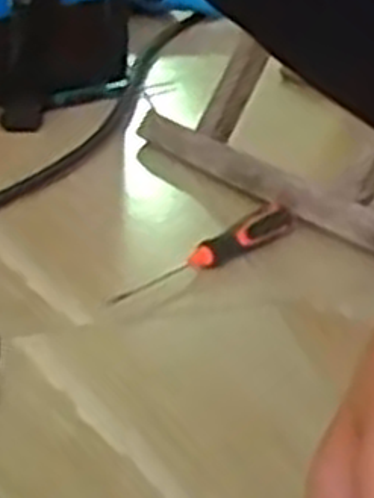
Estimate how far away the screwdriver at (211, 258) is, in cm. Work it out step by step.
Opposite edges: (113, 304), (287, 209)
Real span across the line of sight ≈ 13.7 cm
Apparent span = √((287 - 113)² + (304 - 209)²) = 198 px
Focal length ≈ 1090 px
Depth = focal length × real span / apparent span = 1090 × 13.7 / 198 = 75.4 cm
